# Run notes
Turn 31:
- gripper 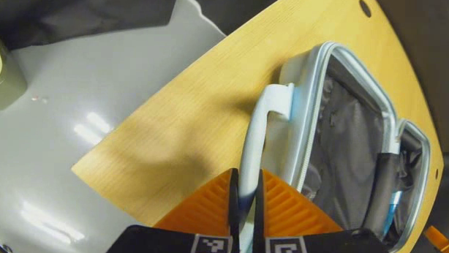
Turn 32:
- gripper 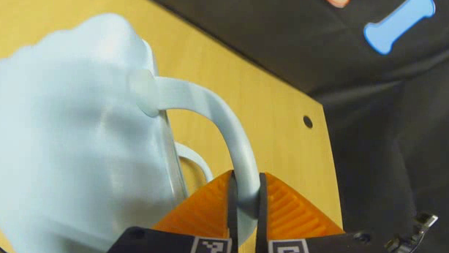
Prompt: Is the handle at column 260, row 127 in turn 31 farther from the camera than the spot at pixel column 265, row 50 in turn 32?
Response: Nope

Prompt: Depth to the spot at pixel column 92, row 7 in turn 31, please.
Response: 57.2cm

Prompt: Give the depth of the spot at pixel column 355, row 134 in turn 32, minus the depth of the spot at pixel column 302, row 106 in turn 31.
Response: 69.2cm

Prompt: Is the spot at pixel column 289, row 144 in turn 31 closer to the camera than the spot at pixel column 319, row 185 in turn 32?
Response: Yep

